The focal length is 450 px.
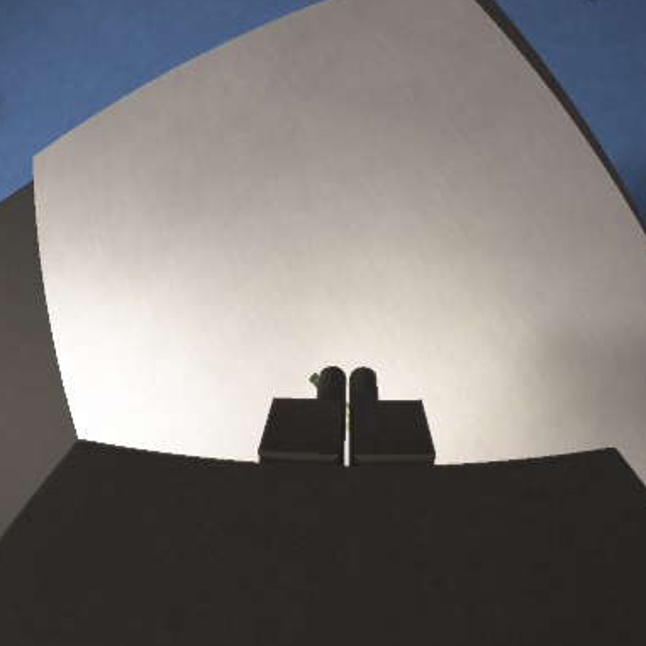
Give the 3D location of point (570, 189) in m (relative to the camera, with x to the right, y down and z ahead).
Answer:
(0.140, -0.073, 0.218)

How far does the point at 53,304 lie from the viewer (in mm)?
269

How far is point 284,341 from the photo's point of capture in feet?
0.77

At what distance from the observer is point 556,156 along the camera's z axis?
0.22 m

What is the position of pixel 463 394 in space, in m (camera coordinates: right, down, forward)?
(0.069, 0.037, 0.215)

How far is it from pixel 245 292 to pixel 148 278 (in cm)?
6.5

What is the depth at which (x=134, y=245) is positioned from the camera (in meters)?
0.26

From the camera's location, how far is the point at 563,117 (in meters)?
0.22

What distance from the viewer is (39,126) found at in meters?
1.31

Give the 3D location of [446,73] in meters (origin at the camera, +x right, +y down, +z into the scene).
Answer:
(0.076, -0.154, 0.241)

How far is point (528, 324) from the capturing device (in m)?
0.21

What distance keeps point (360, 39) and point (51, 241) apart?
0.844 feet

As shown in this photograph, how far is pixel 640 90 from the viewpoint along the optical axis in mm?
932

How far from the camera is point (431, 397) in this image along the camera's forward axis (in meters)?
0.22
